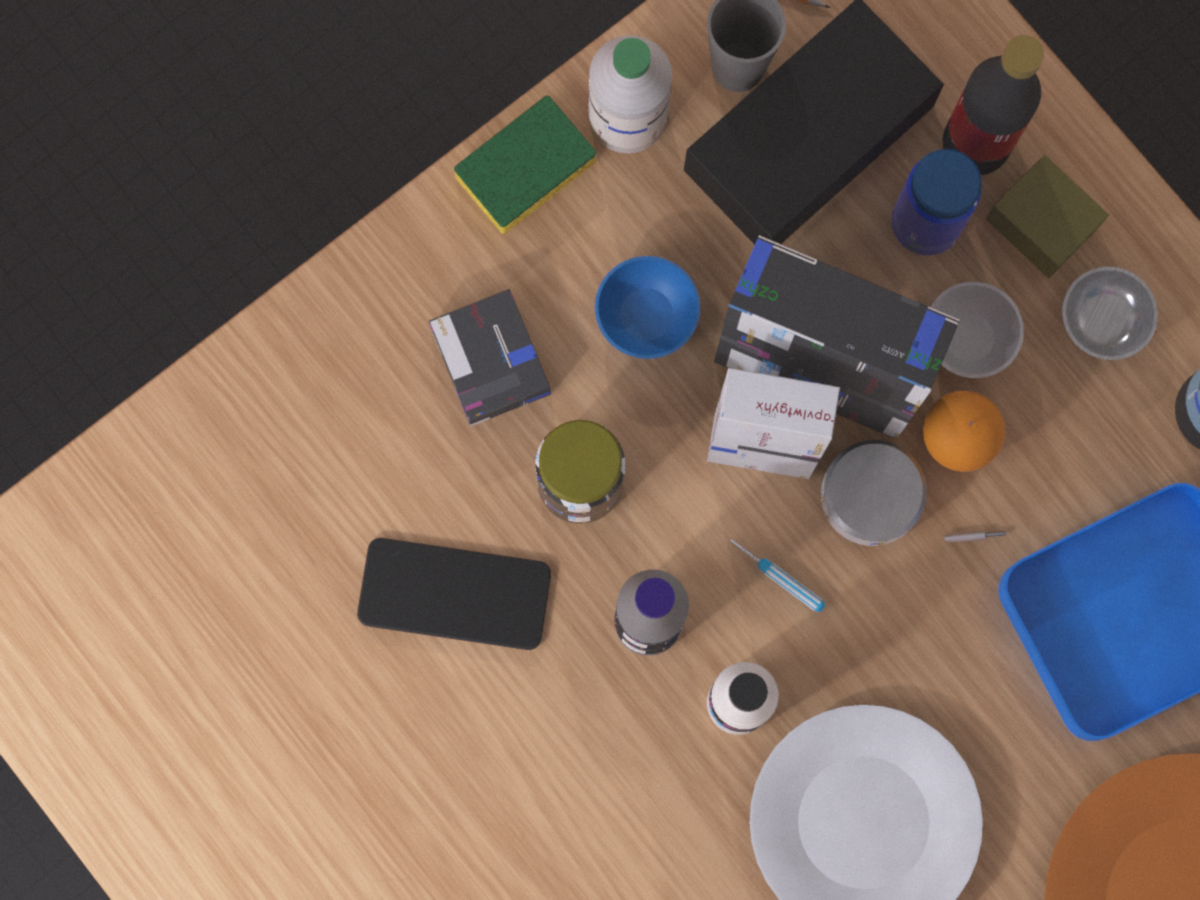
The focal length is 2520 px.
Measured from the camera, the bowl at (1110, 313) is 2.13 m away.
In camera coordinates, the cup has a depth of 2.16 m.
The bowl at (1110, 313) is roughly 0.08 m across.
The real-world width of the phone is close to 0.07 m.
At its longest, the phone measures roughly 0.15 m.
